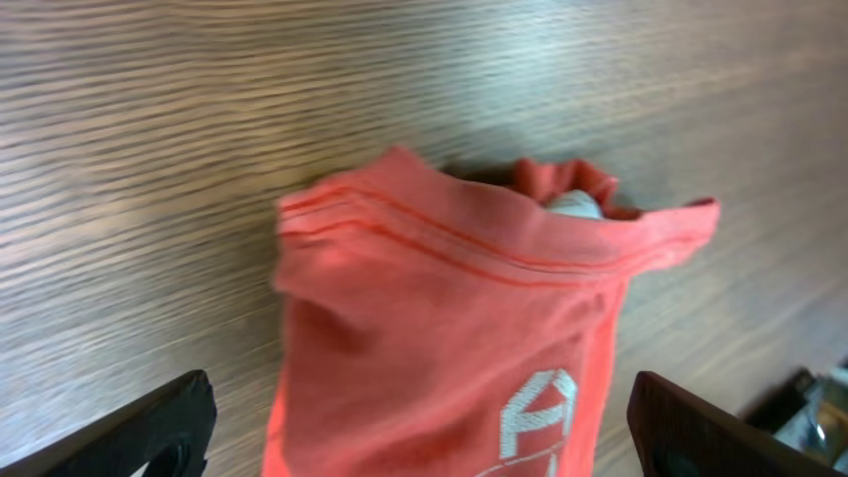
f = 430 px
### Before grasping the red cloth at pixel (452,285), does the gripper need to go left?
No

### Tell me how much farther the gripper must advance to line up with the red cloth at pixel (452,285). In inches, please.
Approximately 2.1 in

